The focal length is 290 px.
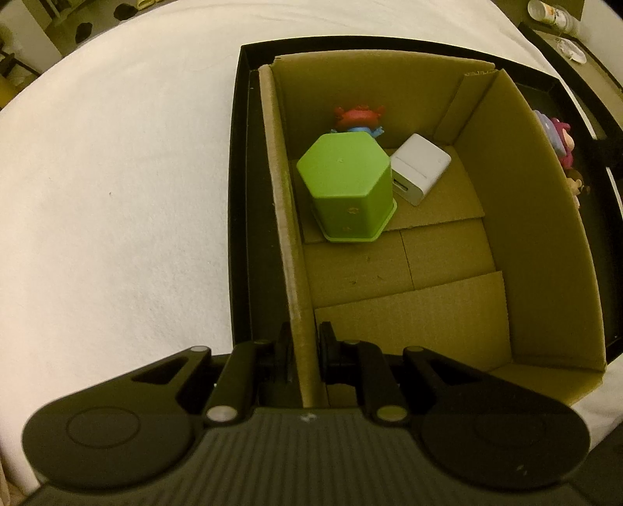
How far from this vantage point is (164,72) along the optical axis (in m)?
0.26

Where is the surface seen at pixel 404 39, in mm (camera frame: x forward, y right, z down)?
(223, 110, -225)

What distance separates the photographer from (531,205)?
0.14m

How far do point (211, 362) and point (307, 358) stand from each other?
0.107 ft

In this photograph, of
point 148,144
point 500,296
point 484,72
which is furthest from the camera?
point 148,144

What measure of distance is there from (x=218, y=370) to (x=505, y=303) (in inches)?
7.91

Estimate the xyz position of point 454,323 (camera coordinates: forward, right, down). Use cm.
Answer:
(17.4, 10.6, 4.6)

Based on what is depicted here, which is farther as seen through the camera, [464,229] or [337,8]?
[337,8]

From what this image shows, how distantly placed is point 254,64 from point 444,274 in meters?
0.27

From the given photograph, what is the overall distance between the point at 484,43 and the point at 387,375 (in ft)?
1.48

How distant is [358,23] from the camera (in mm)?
271

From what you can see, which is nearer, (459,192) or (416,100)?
(416,100)

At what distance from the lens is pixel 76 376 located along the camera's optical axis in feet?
0.60

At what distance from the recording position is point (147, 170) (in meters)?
0.23

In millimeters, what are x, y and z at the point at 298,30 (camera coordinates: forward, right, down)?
(271, -1, -271)

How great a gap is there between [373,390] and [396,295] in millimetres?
124

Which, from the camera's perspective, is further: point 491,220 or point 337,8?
point 337,8

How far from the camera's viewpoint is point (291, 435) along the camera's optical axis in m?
0.05

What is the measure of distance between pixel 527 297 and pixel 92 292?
1.107 ft

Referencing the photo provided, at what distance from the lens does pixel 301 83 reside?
144 mm

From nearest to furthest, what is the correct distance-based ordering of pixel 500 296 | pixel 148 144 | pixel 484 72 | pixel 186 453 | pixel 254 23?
pixel 186 453 → pixel 484 72 → pixel 500 296 → pixel 148 144 → pixel 254 23

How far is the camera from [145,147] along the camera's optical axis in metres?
0.23

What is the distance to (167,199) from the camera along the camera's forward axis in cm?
21.8
